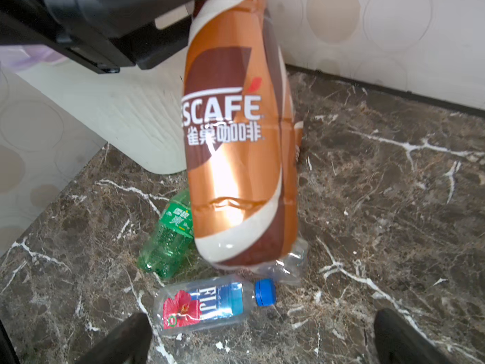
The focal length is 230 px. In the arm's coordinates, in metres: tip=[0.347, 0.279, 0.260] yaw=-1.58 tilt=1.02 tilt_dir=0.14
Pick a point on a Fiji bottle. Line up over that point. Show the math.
Fiji bottle: at (211, 305)
Spot straight below the gripper: (305, 332)
Gap right in the image ≈ -0.109 m
Gap up in the image ≈ 0.027 m
Image right, in the arm's axes = (cos(yaw), sin(yaw)) = (cos(-1.58), sin(-1.58)) = (-0.009, -1.000)
Image up, in the arm's axes = (-sin(yaw), cos(yaw)) = (1.000, -0.009)
Move = gap right · image right + gap up · image up = -0.109 · (-0.009, -1.000) + 0.027 · (1.000, -0.009) = (0.028, 0.109) m
Target = tip + move = (0.347, 0.279) + (0.028, 0.109) = (0.375, 0.388) m
Length of the move = √(0.028² + 0.109²) = 0.113 m
Lined up before the move (within 0.02 m)? 0.113 ≥ 0.02, so no
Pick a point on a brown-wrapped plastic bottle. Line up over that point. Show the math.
Brown-wrapped plastic bottle: at (235, 146)
Spot straight below the gripper: (305, 332)
Gap right in the image ≈ -0.002 m
Gap up in the image ≈ 0.060 m
Image right, in the arm's axes = (cos(yaw), sin(yaw)) = (cos(-1.58), sin(-1.58)) = (-0.009, -1.000)
Image up, in the arm's axes = (-sin(yaw), cos(yaw)) = (1.000, -0.009)
Move = gap right · image right + gap up · image up = -0.002 · (-0.009, -1.000) + 0.060 · (1.000, -0.009) = (0.060, 0.001) m
Target = tip + move = (0.347, 0.279) + (0.060, 0.001) = (0.407, 0.280) m
Length of the move = √(0.060² + 0.001²) = 0.060 m
Lined up before the move (within 0.02 m)? 0.060 ≥ 0.02, so no
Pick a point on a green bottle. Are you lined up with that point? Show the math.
Green bottle: at (168, 236)
Spot straight below the gripper: (305, 332)
Gap right in the image ≈ -0.188 m
Gap up in the image ≈ 0.117 m
Image right, in the arm's axes = (cos(yaw), sin(yaw)) = (cos(-1.58), sin(-1.58)) = (-0.009, -1.000)
Image up, in the arm's axes = (-sin(yaw), cos(yaw)) = (1.000, -0.009)
Move = gap right · image right + gap up · image up = -0.188 · (-0.009, -1.000) + 0.117 · (1.000, -0.009) = (0.119, 0.187) m
Target = tip + move = (0.347, 0.279) + (0.119, 0.187) = (0.466, 0.466) m
Length of the move = √(0.119² + 0.187²) = 0.222 m
Lined up (within 0.02 m)? 0.222 ≥ 0.02, so no
